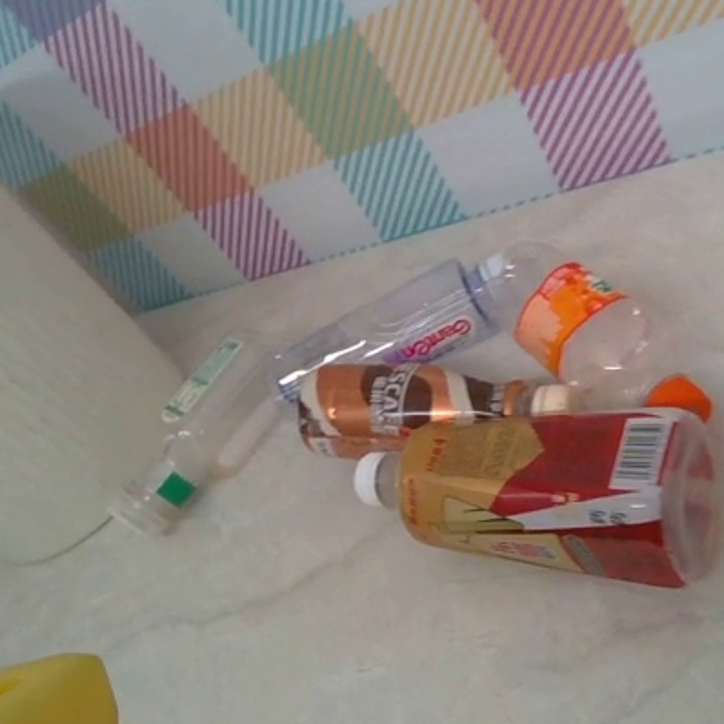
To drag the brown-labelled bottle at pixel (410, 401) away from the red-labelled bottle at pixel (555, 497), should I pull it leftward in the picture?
Yes
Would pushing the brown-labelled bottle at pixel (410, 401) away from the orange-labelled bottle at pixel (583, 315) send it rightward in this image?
No
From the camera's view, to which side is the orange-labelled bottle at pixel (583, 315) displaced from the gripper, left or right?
Right
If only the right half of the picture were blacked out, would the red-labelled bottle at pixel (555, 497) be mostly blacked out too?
Yes
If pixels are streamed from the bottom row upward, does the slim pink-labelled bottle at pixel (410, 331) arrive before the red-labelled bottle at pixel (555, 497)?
No
